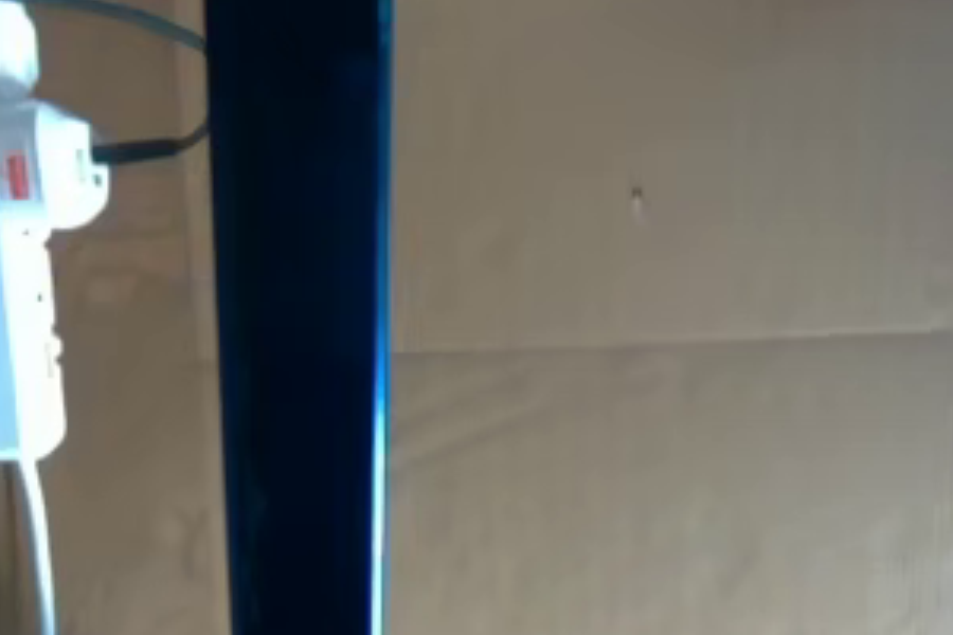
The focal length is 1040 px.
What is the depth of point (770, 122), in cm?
80.3
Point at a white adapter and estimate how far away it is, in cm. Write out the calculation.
Pixel: (20, 176)
Opposite edges: (2, 1), (54, 446)
Apparent size = √((54 - 2)² + (446 - 1)²) = 448 px
Actual size ≈ 19.4 cm
Distance = focal length · actual size / apparent size = 1040 · 19.4 / 448 = 45.0 cm
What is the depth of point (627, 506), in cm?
87.8
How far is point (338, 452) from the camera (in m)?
0.062
